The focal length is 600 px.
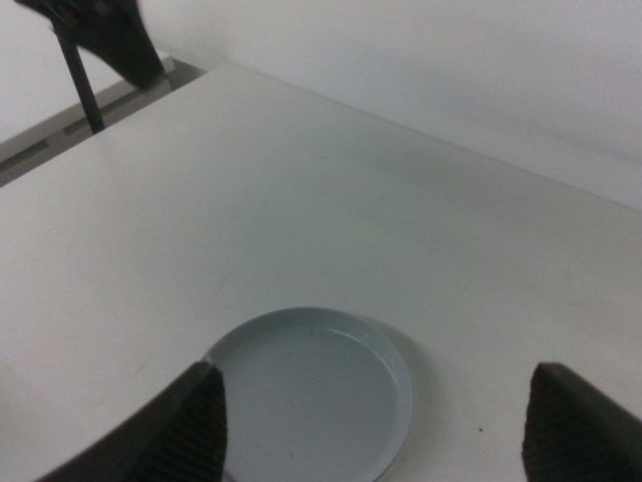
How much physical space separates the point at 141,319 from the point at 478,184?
1.315ft

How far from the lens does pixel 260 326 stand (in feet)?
1.773

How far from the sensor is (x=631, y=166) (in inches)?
24.86

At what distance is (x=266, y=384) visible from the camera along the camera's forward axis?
51.2cm

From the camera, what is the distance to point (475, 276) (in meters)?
0.597

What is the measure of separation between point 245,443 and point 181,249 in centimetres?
24.9

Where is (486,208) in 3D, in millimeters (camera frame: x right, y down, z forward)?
(184, -37, 670)

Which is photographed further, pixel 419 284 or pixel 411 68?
pixel 411 68

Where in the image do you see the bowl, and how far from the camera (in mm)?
(305,394), 503 mm

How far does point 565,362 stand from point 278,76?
1.901ft

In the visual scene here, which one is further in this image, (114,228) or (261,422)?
(114,228)

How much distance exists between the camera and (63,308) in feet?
1.969

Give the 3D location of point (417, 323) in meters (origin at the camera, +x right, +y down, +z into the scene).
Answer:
(0.090, 0.076, 0.558)

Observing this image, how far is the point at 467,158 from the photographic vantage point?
29.10 inches

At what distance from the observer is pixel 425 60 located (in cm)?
71.6

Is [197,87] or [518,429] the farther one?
[197,87]

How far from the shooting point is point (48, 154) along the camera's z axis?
0.886 m

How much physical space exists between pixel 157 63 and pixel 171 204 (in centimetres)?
32.9
